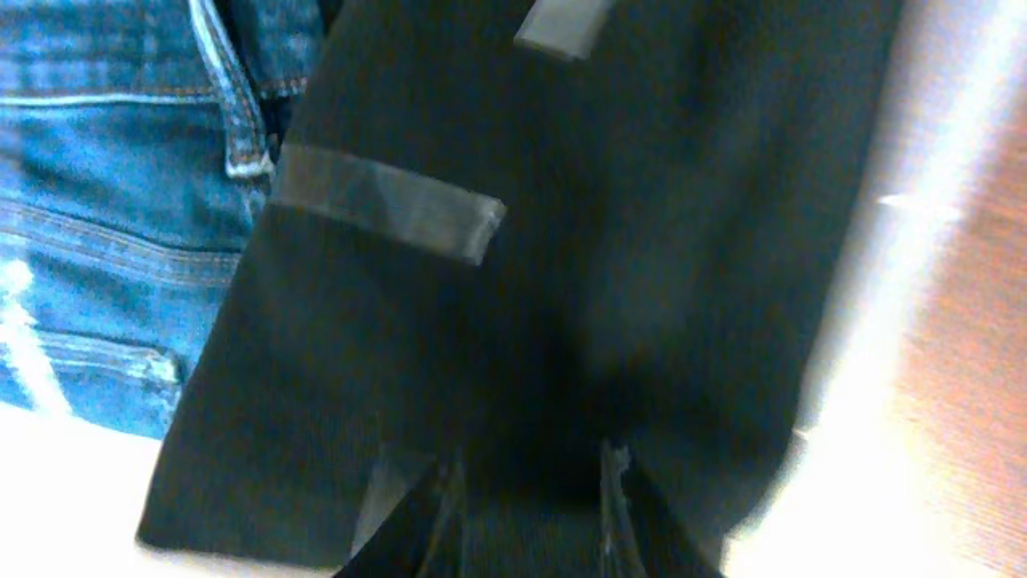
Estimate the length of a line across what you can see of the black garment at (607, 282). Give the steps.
True span ≈ 12.4 cm
Edge pixels: (245, 254), (823, 299)
Apparent span = √((823 − 245)² + (299 − 254)²) = 580 px
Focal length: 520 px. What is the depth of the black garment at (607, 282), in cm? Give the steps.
Distance = focal length × true span / apparent span = 520 × 12.4 / 580 = 11.1 cm
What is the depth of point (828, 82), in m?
0.11
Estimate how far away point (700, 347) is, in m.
0.11
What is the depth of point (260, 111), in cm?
14.0
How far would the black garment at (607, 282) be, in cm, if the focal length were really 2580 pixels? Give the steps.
Distance = focal length × true span / apparent span = 2580 × 12.4 / 580 = 55.2 cm
